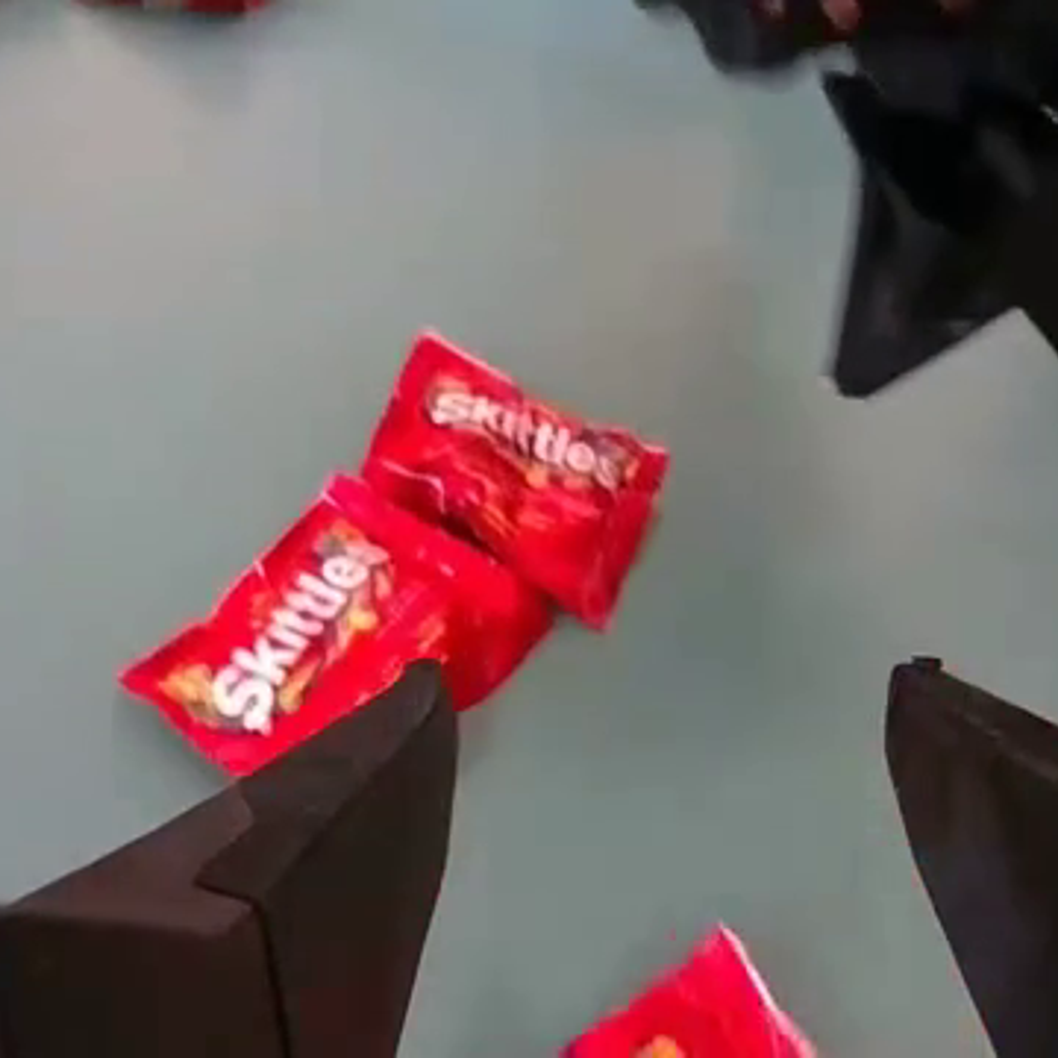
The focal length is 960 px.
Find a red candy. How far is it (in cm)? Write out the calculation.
Position in the image: (362, 598)
Endpoints: (219, 764), (458, 542)
Size in pixels = sqrt((458 - 219)^2 + (764 - 542)^2) = 326 px
Real size: about 7.7 cm
Depth = focal length * real size / size in pixels = 960 * 7.7 / 326 = 22.7 cm
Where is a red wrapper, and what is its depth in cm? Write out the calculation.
Position in the image: (539, 480)
Endpoints: (386, 417), (638, 543)
Size in pixels = sqrt((638 - 386)^2 + (543 - 417)^2) = 282 px
Real size: about 7.8 cm
Depth = focal length * real size / size in pixels = 960 * 7.8 / 282 = 26.6 cm
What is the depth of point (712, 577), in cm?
26.5
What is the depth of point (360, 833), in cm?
7.3
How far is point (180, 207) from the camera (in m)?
0.318
